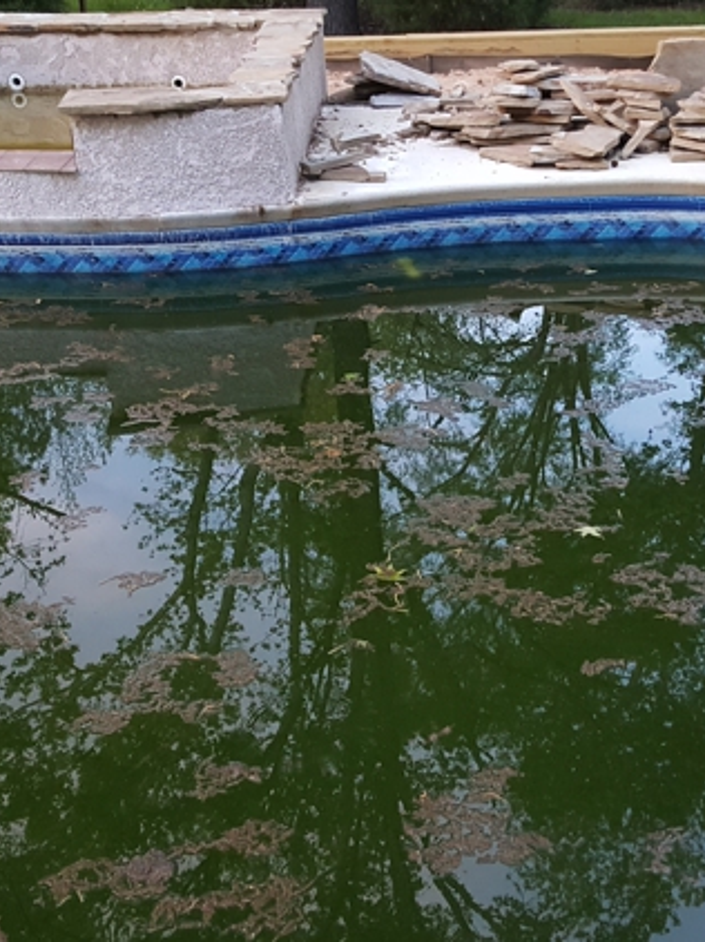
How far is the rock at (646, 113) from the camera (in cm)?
652.7
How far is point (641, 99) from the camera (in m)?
6.54
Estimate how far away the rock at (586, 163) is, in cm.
621.9
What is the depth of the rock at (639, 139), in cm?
644.9
